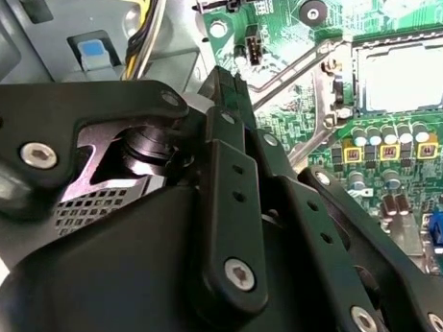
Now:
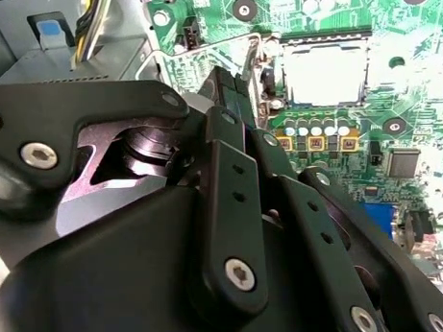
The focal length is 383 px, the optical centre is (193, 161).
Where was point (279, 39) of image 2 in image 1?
[351, 43]
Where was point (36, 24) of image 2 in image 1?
[78, 45]
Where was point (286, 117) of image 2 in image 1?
[354, 126]
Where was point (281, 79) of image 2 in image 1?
[351, 85]
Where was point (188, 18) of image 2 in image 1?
[249, 27]
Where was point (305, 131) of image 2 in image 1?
[377, 140]
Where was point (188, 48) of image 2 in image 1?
[251, 60]
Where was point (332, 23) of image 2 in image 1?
[413, 21]
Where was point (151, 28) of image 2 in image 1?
[204, 40]
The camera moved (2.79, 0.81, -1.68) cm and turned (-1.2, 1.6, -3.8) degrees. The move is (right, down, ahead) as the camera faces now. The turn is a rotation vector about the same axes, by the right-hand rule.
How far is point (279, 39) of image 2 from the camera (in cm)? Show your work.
In image 1: (351, 43)
Lens distortion: small
With the camera's turn undone = (351, 43) rotated by (1.2, -1.6, 3.8) degrees = (347, 46)
Shift in x = 347 - 279 = 68 px
Pixels from centre = 347 - 193 = 154 px
Depth = (focal length · move right - pixels from centre · move ahead) / shift = (383 · 2.79 - 154 · (-1.68)) / 68 = (1068.57 - (-258.72)) / 68 = 1327.29 / 68 = 19.5 cm
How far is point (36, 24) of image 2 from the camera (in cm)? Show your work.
In image 1: (78, 45)
Lens distortion: small
With the camera's turn undone = (78, 45) rotated by (1.2, -1.6, 3.8) degrees = (74, 27)
Shift in x = 74 - 36 = 38 px
Pixels from centre = 74 - 193 = -119 px
Depth = (focal length · move right - pixels from centre · move ahead) / shift = (383 · 2.79 - (-119) · (-1.68)) / 38 = (1068.57 - 199.92) / 38 = 868.65 / 38 = 22.9 cm
